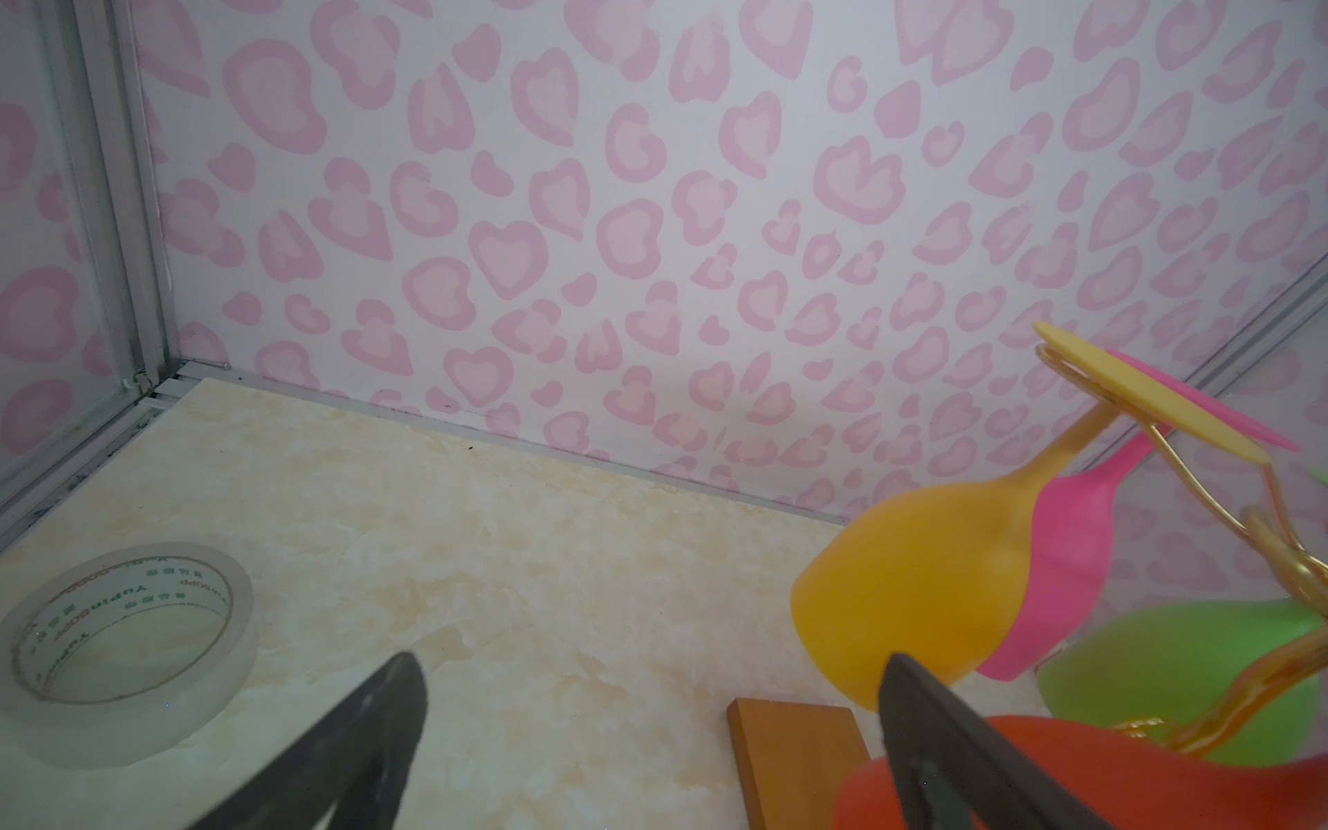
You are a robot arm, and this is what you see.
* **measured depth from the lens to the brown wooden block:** 35.9 cm.
